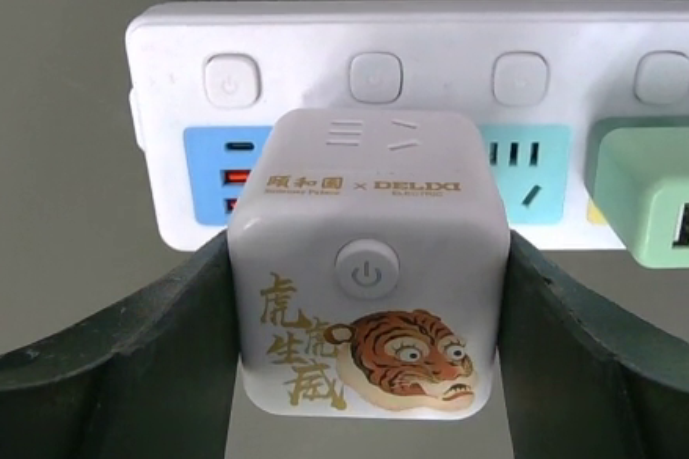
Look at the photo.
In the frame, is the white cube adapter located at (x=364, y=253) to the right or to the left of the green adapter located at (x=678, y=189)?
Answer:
left
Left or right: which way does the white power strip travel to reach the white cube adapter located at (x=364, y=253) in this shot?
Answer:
left
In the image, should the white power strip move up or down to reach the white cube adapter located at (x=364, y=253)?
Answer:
down
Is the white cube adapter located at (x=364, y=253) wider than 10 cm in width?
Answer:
no
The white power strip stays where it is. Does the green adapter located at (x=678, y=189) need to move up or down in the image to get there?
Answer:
up
